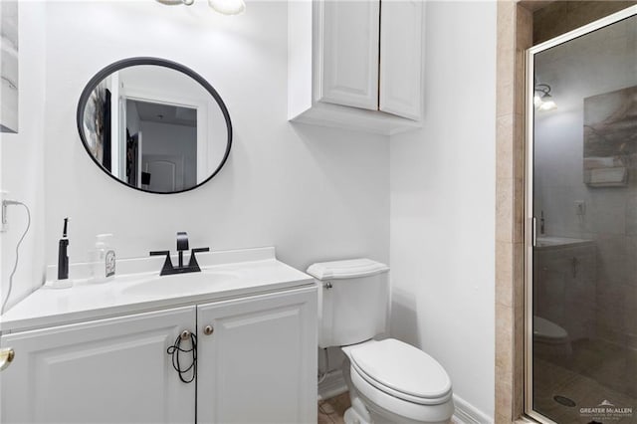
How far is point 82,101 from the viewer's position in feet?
4.23

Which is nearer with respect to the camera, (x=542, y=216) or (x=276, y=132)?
(x=542, y=216)

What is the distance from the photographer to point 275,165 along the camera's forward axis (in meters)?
1.71

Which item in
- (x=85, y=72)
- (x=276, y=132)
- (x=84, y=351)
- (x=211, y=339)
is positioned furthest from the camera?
(x=276, y=132)

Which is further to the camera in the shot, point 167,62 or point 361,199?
point 361,199

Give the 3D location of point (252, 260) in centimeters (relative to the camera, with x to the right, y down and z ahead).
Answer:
(-35, 26, 163)

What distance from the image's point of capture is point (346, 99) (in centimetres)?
154

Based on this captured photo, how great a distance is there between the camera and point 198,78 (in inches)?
59.1

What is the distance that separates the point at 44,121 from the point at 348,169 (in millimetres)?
1484

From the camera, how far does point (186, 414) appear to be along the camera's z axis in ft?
3.49

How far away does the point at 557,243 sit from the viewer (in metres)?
1.37

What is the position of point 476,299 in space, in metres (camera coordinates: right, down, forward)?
(0.82, 0.45, 1.58)

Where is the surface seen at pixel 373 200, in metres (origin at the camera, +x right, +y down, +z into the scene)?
(0.37, -0.08, 2.04)

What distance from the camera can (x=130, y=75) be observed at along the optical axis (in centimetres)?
138

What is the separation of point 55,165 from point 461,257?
6.41 ft

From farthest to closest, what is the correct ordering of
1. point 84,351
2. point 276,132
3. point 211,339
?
point 276,132, point 211,339, point 84,351

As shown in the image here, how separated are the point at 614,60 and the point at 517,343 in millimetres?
1264

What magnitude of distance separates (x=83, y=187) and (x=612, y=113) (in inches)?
86.7

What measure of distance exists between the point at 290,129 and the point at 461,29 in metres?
1.07

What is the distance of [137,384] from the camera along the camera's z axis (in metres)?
0.99

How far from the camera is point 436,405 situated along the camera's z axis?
1.17 m

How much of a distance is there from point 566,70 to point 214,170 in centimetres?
168

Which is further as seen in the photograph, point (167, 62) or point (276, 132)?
point (276, 132)
